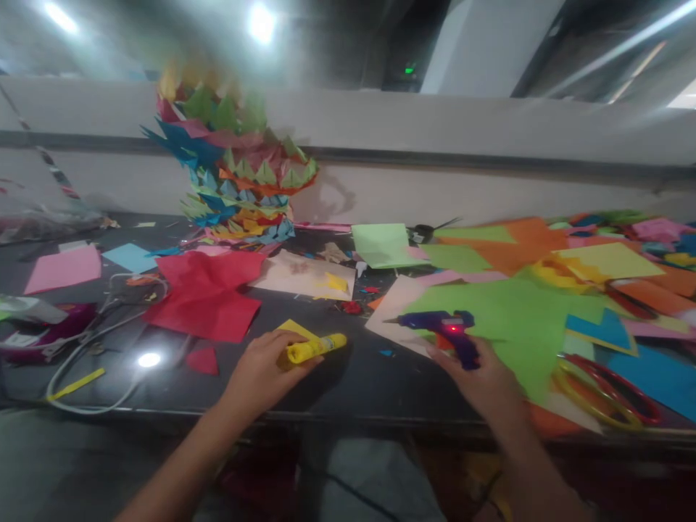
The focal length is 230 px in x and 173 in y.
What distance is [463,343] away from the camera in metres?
0.332

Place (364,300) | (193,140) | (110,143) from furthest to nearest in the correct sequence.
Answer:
1. (110,143)
2. (364,300)
3. (193,140)

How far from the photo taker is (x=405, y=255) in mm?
597

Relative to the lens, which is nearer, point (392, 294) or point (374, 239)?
point (392, 294)

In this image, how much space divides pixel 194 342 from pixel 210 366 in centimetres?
5.2

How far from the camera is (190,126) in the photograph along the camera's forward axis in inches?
11.22

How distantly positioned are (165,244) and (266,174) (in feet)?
1.273

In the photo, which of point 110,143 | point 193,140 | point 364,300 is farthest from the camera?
point 110,143

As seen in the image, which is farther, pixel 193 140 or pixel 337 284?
pixel 337 284

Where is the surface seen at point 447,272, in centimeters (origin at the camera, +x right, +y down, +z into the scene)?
(22.0, 3.6, 54.8)

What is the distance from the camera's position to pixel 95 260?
1.378 feet

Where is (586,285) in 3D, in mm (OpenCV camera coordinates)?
(490, 69, 547)

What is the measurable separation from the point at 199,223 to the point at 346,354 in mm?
457

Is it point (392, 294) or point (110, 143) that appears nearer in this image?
point (392, 294)

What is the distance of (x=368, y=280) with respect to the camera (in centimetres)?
49.8

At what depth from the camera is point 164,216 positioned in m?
0.650

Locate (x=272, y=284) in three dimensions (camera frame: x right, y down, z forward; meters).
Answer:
(-0.153, 0.062, 0.438)

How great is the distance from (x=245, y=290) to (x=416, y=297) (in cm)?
32.9

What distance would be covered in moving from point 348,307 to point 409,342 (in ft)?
0.384

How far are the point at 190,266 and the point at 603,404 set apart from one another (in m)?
0.659

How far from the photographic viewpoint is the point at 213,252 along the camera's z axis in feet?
1.706

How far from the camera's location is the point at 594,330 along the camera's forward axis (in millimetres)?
454

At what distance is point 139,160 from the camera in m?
0.536
